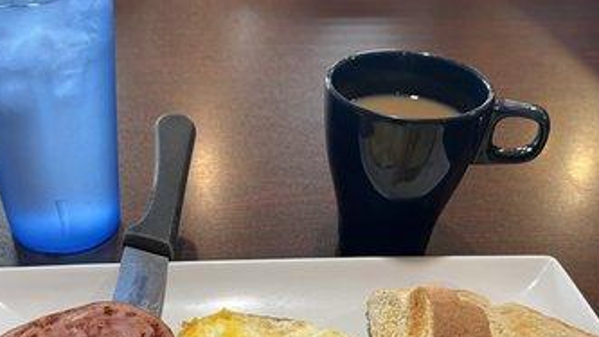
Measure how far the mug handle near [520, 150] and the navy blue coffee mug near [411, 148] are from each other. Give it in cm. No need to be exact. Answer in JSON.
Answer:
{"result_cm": 7}
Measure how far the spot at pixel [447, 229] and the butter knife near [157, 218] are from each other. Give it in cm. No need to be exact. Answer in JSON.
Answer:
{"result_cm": 17}
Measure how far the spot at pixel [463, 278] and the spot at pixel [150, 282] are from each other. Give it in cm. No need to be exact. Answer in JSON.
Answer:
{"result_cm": 16}
